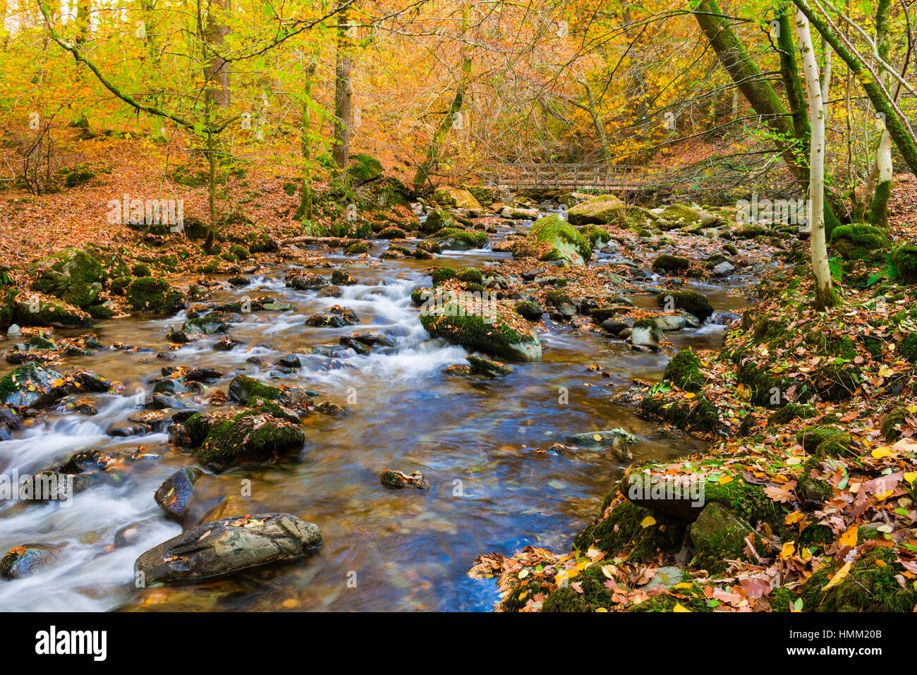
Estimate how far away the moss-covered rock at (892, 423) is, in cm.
370.7
